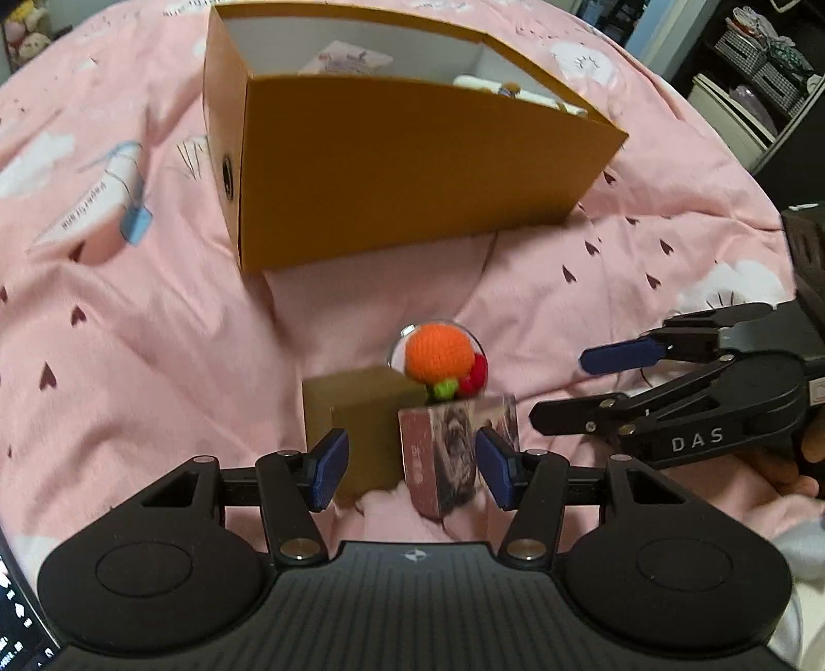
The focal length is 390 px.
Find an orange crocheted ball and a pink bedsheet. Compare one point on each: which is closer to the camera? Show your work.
Orange crocheted ball: at (439, 352), depth ≈ 22.3 cm
Pink bedsheet: at (142, 357), depth ≈ 16.0 cm
Depths: 16.0 < 22.3
Closer: pink bedsheet
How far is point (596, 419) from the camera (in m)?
0.164
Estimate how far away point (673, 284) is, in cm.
27.7
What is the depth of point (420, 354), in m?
0.227
